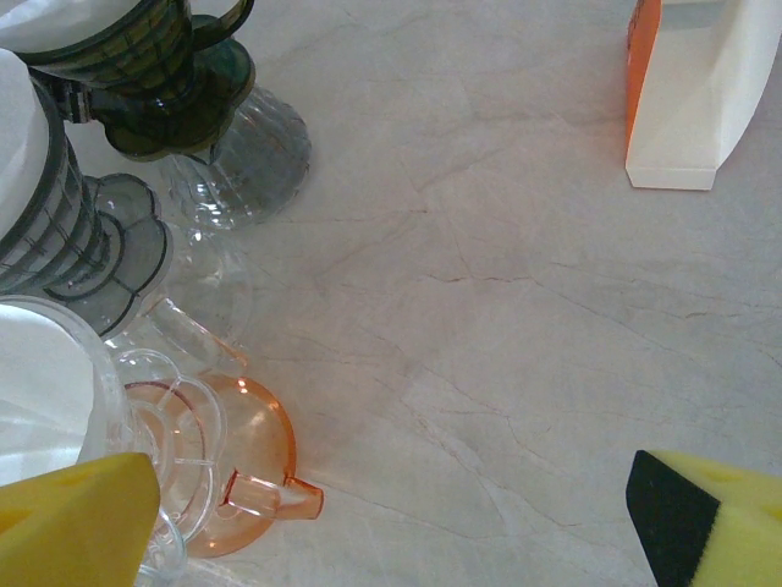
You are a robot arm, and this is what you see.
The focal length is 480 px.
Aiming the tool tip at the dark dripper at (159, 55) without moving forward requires 4.2 inches to the left and 2.9 inches up.
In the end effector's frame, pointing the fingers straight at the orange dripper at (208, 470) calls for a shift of 3.2 inches to the left and 3.6 inches down.
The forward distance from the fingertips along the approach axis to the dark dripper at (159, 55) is 7.0 inches.
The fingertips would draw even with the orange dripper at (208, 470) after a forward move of 3.5 inches.
